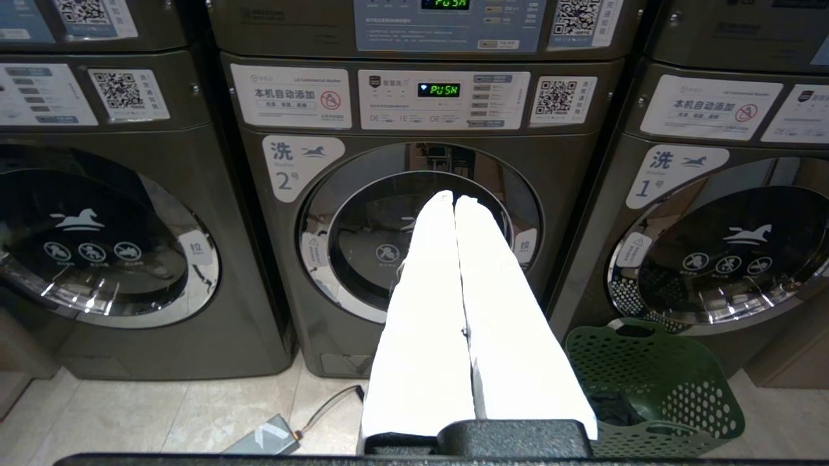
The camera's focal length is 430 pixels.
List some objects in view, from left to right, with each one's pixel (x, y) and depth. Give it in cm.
- gray washing machine: [129, 250]; 94.7 cm
- gray power bank: [274, 437]; 114.6 cm
- gray washing machine: [344, 157]; 78.3 cm
- gray washing machine: [454, 30]; 63.1 cm
- green plastic laundry basket: [688, 406]; 112.3 cm
- gray washing machine: [706, 219]; 87.5 cm
- gray washing machine: [771, 35]; 63.0 cm

